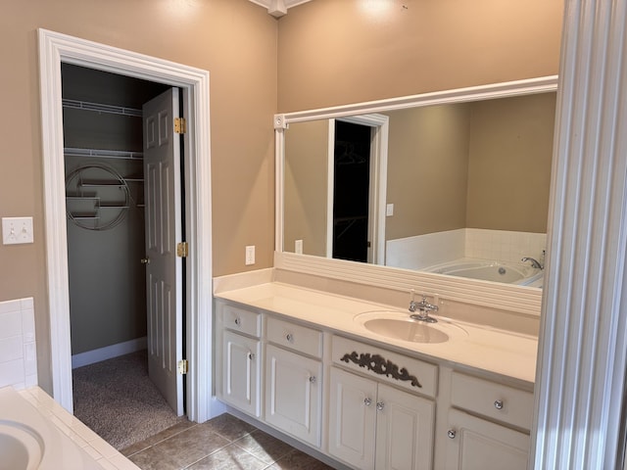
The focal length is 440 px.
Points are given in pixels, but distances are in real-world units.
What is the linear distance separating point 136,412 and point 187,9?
2460 mm

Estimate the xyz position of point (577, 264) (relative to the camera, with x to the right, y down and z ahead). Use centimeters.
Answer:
(53, 6, 89)

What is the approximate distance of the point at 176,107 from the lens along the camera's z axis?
2617 millimetres

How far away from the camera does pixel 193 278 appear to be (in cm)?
266

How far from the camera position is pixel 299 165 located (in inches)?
115

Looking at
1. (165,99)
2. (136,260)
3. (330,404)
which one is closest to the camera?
(330,404)

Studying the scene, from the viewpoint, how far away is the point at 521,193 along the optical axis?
2.03 metres

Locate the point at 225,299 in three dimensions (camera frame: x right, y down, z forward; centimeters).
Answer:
(-52, 38, 265)

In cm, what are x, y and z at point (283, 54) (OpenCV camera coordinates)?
(-20, -118, 290)

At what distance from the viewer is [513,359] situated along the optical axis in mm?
1718

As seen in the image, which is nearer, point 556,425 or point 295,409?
point 556,425

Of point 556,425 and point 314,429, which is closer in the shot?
point 556,425

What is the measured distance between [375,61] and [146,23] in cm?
121

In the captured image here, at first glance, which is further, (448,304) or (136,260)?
(136,260)

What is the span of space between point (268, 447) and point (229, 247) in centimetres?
119

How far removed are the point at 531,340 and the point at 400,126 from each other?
1243 mm

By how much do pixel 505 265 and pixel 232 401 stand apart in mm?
1745

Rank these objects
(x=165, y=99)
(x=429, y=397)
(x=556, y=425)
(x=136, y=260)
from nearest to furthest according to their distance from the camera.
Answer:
(x=556, y=425) < (x=429, y=397) < (x=165, y=99) < (x=136, y=260)

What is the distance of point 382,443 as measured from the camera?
1979 mm

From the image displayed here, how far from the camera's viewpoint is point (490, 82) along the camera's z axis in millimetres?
2045

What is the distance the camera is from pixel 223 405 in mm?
2863

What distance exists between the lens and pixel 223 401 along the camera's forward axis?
277 centimetres

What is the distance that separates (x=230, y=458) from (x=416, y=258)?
1474mm
